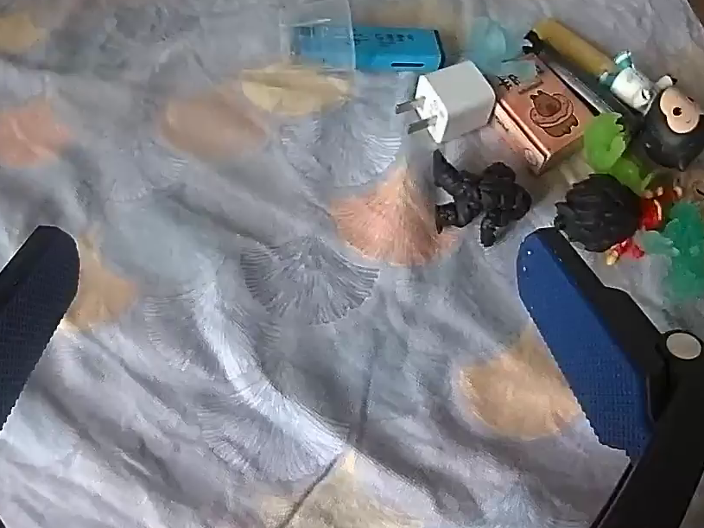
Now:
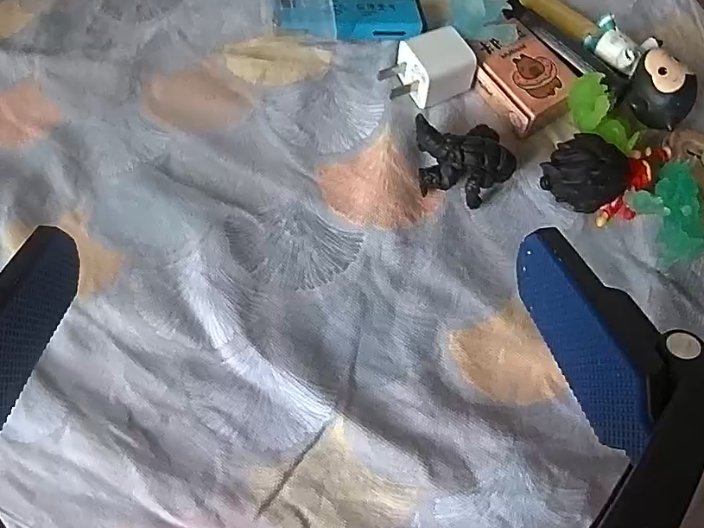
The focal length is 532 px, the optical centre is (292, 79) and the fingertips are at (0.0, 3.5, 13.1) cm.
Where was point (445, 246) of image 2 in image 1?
[458, 283]
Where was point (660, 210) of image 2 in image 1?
[669, 250]
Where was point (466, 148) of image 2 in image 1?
[483, 187]
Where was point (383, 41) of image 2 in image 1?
[400, 72]
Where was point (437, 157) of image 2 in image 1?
[453, 195]
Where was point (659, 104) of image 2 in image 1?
[672, 145]
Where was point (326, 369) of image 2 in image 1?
[339, 403]
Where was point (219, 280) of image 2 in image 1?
[234, 313]
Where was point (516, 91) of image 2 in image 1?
[532, 128]
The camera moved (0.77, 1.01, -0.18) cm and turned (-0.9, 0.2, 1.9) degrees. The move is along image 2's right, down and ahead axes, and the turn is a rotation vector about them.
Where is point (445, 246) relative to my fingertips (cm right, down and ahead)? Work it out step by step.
Same point in image 1: (458, 283)
Lens distortion: too large to triangulate
Depth by eye ≈ 19.9 cm
Right of the camera ≈ 6.1 cm
Down from the camera ≈ 6.7 cm
From the fingertips = (right, down, depth) - fingertips = (6.1, 6.7, 19.9) - (0.0, 3.5, 13.1) = (6.1, 3.2, 6.8) cm
Between the fingers? no
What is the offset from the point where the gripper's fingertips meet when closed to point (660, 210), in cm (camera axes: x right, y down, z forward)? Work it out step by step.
Same point in image 1: (669, 250)
Lens distortion: too large to triangulate
Depth by eye ≈ 18.3 cm
Right of the camera ≈ 15.7 cm
Down from the camera ≈ 5.6 cm
From the fingertips = (right, down, depth) - fingertips = (15.7, 5.6, 18.3) - (0.0, 3.5, 13.1) = (15.7, 2.1, 5.2) cm
Between the fingers? no
